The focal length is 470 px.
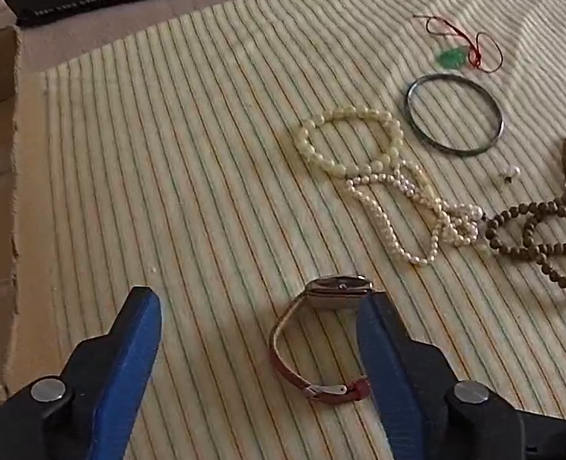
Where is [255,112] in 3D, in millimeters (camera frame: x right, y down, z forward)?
(-17, -75, 292)

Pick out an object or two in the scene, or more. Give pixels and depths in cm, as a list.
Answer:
- red-strap watch [323,345]: 21.9 cm
- striped blanket [175,157]: 27.4 cm

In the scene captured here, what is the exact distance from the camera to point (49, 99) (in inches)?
12.05

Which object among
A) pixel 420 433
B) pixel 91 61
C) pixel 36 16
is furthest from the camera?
pixel 36 16

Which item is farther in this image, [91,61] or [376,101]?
[91,61]

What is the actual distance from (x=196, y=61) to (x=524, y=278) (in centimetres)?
26.0

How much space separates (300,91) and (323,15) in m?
0.091

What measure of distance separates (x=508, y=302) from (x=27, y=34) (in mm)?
431

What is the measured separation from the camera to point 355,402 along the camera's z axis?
205mm

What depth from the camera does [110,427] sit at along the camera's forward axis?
7.4 cm

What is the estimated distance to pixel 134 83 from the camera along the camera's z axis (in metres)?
0.308

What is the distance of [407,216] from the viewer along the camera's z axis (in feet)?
0.831

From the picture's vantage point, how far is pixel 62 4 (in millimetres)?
352

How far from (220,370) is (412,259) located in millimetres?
111

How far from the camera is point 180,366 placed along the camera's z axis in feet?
0.697

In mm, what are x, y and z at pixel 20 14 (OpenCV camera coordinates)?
(-242, -196, 351)

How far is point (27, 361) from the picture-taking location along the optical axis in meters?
0.163
